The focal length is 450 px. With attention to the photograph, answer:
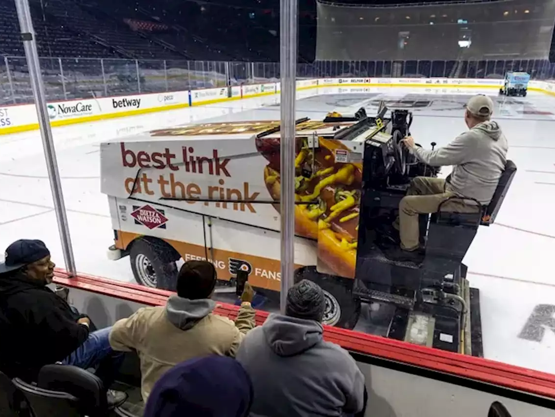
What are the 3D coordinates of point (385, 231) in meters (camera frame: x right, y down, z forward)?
(0.65, 0.14, 2.72)

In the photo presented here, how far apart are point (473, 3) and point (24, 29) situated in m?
30.4

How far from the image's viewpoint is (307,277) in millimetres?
2713

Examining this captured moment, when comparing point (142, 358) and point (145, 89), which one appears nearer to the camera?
point (142, 358)

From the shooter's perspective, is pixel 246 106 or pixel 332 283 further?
pixel 246 106

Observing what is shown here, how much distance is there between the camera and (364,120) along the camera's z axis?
2944 mm

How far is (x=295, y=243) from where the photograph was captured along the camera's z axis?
266 cm

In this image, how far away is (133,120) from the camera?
42.8ft

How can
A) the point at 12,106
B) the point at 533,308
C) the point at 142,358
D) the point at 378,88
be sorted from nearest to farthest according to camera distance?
the point at 142,358
the point at 533,308
the point at 12,106
the point at 378,88

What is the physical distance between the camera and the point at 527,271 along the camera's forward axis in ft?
12.0

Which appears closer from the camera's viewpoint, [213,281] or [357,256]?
[213,281]

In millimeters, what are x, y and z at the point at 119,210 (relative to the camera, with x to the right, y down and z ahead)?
(-1111, 17, 3208)

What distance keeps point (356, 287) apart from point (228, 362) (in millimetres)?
1655

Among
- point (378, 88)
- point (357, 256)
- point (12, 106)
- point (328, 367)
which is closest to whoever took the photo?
point (328, 367)

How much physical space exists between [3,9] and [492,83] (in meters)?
24.5

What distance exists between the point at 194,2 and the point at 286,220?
28.3 metres

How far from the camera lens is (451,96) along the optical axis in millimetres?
23319

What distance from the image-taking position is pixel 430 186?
2.75m

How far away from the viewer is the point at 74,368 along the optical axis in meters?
1.64

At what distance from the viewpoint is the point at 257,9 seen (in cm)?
2762

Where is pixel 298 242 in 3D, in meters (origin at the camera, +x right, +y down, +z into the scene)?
(0.13, 0.20, 2.65)

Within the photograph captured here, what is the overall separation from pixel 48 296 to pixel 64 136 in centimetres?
921

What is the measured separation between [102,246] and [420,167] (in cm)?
281
